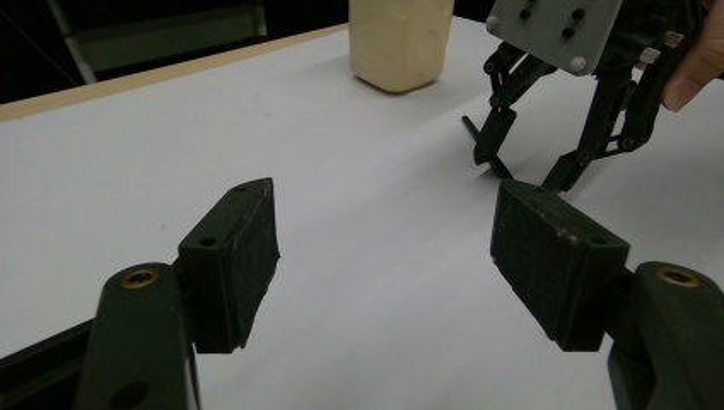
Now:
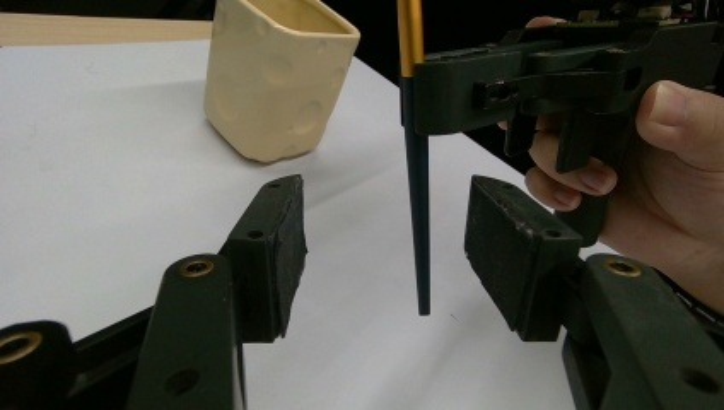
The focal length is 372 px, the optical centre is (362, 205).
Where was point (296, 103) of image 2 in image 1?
[418, 33]
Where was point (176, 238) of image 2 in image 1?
[354, 139]
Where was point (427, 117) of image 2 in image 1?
moved
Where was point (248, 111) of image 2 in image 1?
[384, 50]
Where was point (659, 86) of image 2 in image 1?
out of view
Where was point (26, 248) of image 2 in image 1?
[273, 150]
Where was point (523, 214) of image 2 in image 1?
on the gripper
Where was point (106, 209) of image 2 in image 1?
[307, 129]
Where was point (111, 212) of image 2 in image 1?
[311, 131]
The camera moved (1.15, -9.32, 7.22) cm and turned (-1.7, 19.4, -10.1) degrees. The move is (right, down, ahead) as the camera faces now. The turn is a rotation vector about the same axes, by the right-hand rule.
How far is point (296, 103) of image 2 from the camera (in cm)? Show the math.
In image 1: (418, 33)
Lens distortion: small
Without the rotation = (418, 33) rotated by (1.7, -19.4, 10.1) degrees = (322, 22)
Shift in y = 22 − 103 = -81 px
Pixels from centre = 22 − 205 = -183 px
Depth = (focal length × move down − pixels from centre × move ahead) ÷ shift = (372 × (-9.32) − (-183) × 7.22) ÷ (-81) = (-3467.04 − (-1321.26)) ÷ (-81) = -2145.78 ÷ (-81) = 26.5 cm
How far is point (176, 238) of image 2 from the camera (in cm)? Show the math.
In image 1: (354, 139)
Lens distortion: small
Without the rotation = (354, 139) rotated by (1.7, -19.4, 10.1) degrees = (236, 111)
Shift in y = 111 − 238 = -127 px
Pixels from centre = 111 − 205 = -94 px
Depth = (focal length × move down − pixels from centre × move ahead) ÷ shift = (372 × (-9.32) − (-94) × 7.22) ÷ (-127) = (-3467.04 − (-678.68)) ÷ (-127) = -2788.36 ÷ (-127) = 22.0 cm
